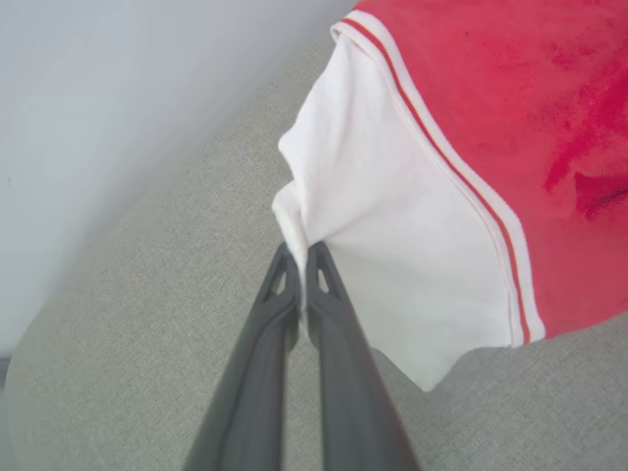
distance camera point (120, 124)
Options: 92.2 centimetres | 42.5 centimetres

42.5 centimetres

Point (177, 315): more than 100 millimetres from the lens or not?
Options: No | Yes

Yes

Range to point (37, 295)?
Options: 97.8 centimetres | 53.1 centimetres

53.1 centimetres

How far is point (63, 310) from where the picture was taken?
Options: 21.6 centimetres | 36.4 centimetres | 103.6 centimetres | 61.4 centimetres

36.4 centimetres

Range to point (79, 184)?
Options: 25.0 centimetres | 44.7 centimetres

44.7 centimetres

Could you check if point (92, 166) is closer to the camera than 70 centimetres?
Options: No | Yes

Yes

